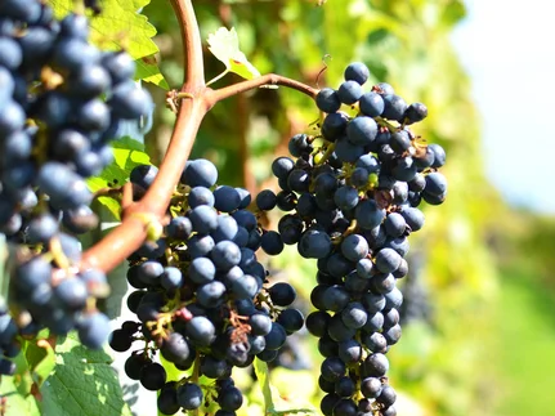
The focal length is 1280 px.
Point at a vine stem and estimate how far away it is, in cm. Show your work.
Location: (258, 84)
Edge pixels: (205, 93), (317, 89)
Size in pixels = √((317 − 205)² + (93 − 89)²) = 112 px
Actual size ≈ 5.5 cm
Distance from the camera = focal length × actual size ÷ size in pixels = 1280 × 5.5 ÷ 112 = 62.9 cm
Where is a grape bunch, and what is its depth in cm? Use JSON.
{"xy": [357, 236], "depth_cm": 62.3}
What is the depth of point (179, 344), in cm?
57.5
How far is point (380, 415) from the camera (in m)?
0.653
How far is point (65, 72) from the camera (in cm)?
50.7
